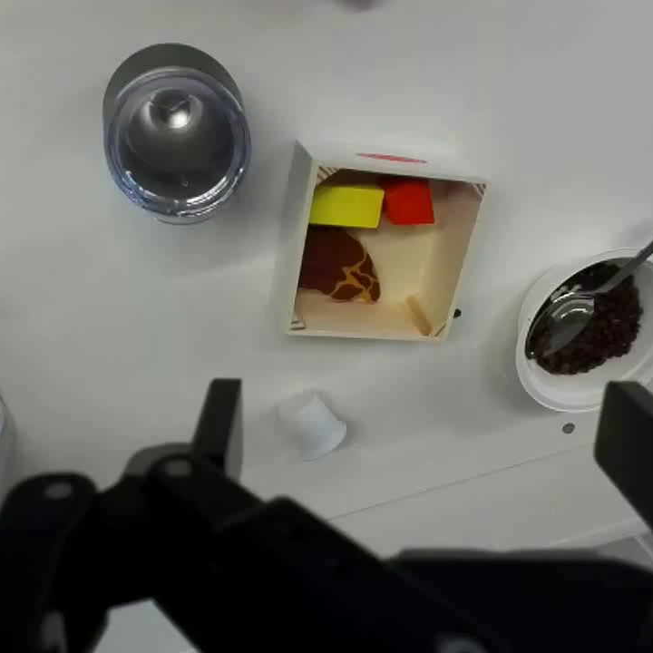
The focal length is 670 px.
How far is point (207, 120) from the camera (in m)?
0.364
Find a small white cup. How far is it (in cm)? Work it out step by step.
Pixel: (311, 423)
Edges: (289, 396), (330, 451)
Apparent size = √((330 − 289)² + (451 − 396)²) = 69 px
True size ≈ 6.1 cm
Distance = focal length × true size / apparent size = 670 × 6.1 / 69 = 59.2 cm
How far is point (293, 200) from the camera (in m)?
0.487
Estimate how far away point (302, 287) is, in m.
0.531
